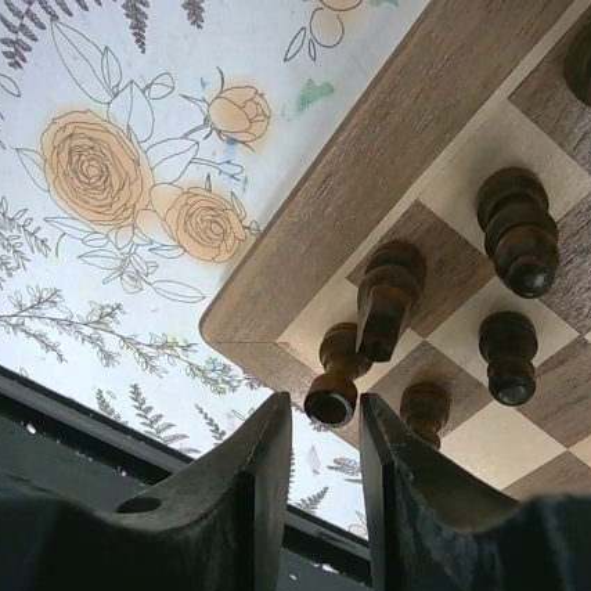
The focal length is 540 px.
<question>Suppose the picture is shown in a mirror. Does the dark pawn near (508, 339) then appear on the left?</question>
<answer>Yes.</answer>
<question>If the camera pans left, does the dark pawn leave the frame later or earlier than whatever is at the centre right now?</question>
<answer>Earlier.</answer>
